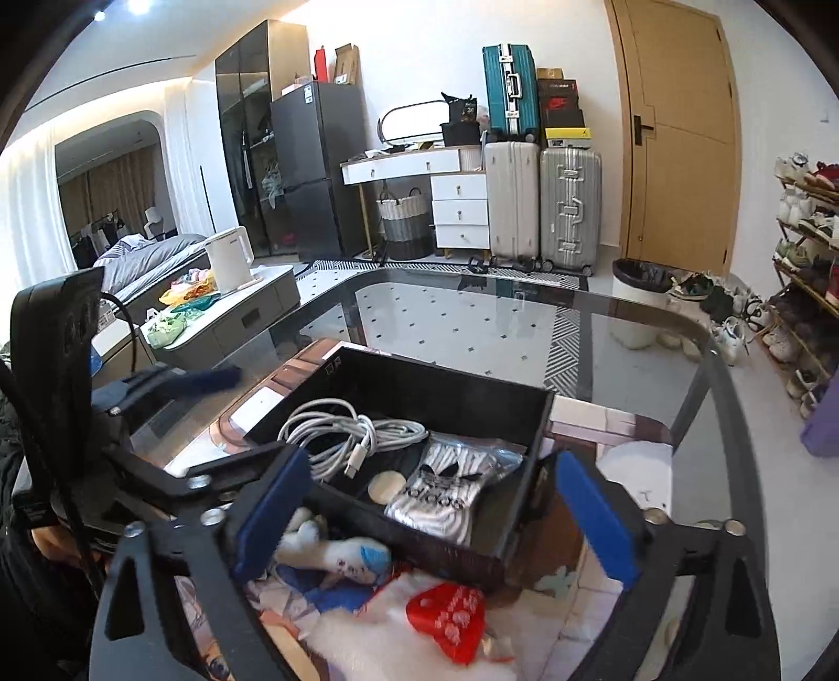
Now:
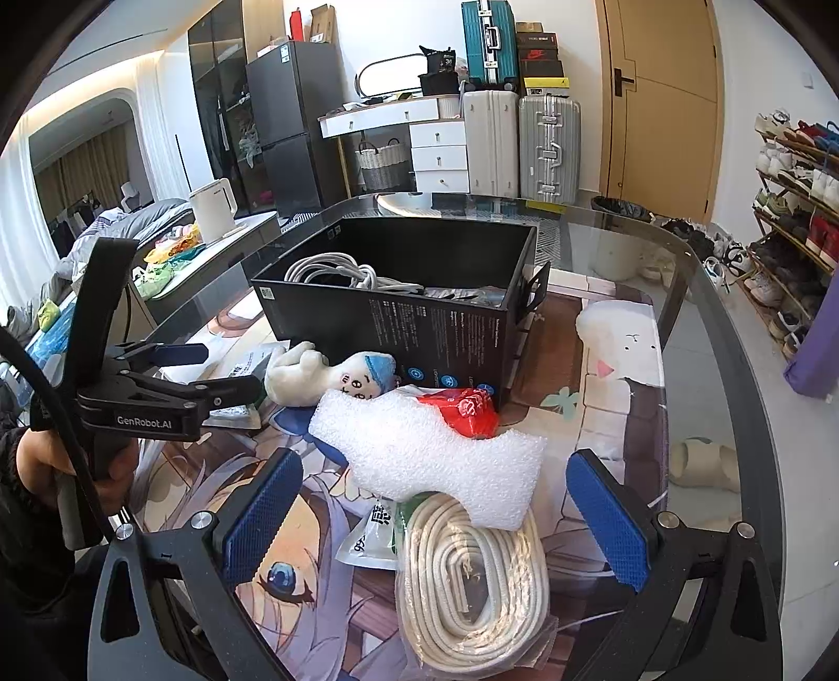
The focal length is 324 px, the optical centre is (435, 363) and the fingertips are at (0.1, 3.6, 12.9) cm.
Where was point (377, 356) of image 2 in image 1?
[373, 549]
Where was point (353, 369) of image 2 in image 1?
[348, 557]
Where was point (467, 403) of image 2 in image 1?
[453, 629]
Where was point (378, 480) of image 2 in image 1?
out of view
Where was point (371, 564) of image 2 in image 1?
out of view
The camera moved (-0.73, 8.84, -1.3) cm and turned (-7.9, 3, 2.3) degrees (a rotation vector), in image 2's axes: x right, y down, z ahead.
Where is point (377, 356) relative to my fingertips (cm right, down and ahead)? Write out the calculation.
Same point in image 1: (373, 549)
Lens distortion: too large to triangulate
Depth by eye ≈ 18.2 cm
Right of the camera = (x − centre x) × depth ÷ focal length = (377 − 435) × 18.2 ÷ 324 = -3.3 cm
Down from the camera = (y − centre y) × depth ÷ focal length = (356 − 363) × 18.2 ÷ 324 = -0.4 cm
From the fingertips = (right, down, depth) − fingertips = (-3.3, -0.4, 18.2) − (0.1, 3.6, 12.9) = (-3.4, -4.0, 5.3) cm
Between the fingers? no
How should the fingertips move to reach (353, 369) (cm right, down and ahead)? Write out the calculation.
Same point in image 1: (348, 557)
Lens distortion: too large to triangulate
Depth by eye ≈ 18.2 cm
Right of the camera ≈ -4.8 cm
Down from the camera ≈ 0.3 cm
From the fingertips = (right, down, depth) − fingertips = (-4.8, 0.3, 18.2) − (0.1, 3.6, 12.9) = (-4.9, -3.3, 5.3) cm
Between the fingers? no
